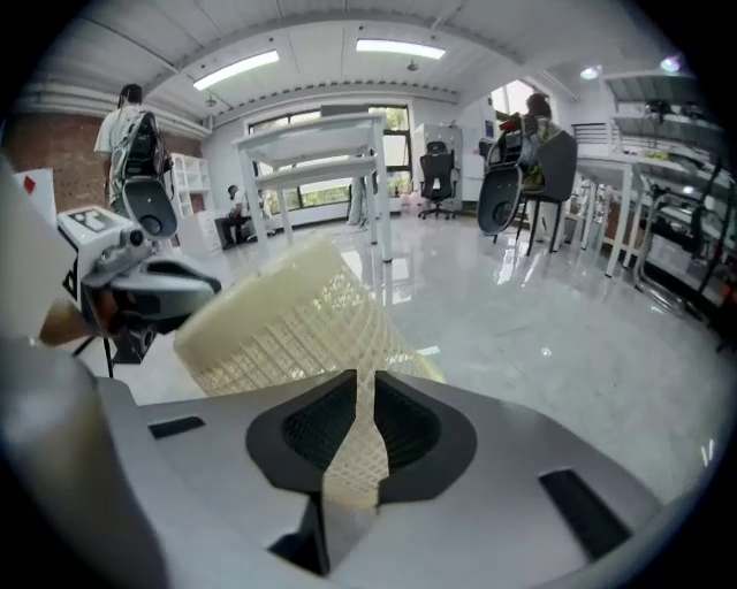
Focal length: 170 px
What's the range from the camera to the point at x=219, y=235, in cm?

Maybe 261.6 cm.

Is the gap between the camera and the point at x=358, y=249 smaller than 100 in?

Yes

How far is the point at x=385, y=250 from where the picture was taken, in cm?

The camera is 99.9 cm from the point at x=385, y=250.

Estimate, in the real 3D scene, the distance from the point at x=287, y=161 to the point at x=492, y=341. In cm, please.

Close to 161.7 cm.

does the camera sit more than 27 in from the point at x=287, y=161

Yes

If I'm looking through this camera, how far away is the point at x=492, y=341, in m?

Somewhere near 0.399 m.

